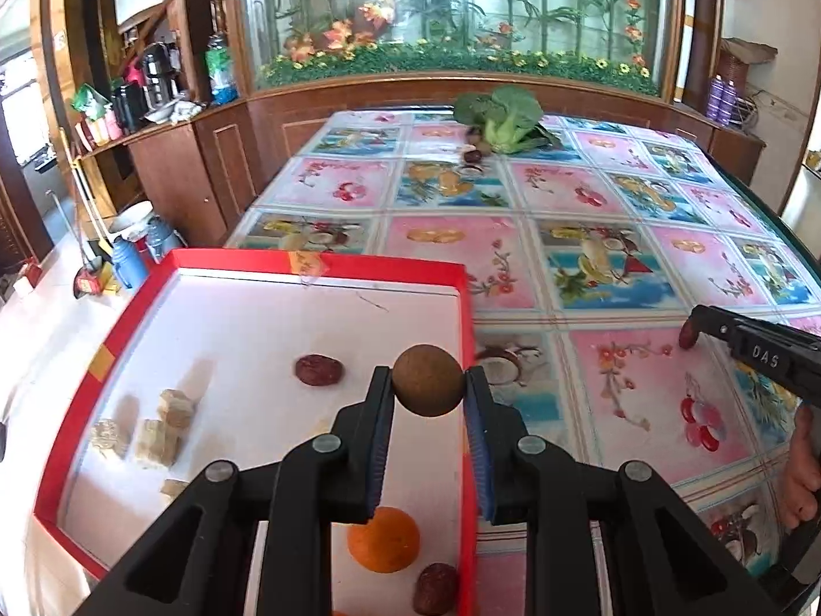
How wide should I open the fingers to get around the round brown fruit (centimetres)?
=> 2.3
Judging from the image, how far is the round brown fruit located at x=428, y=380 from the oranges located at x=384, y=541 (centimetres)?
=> 7.5
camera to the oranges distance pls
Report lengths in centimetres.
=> 11.4
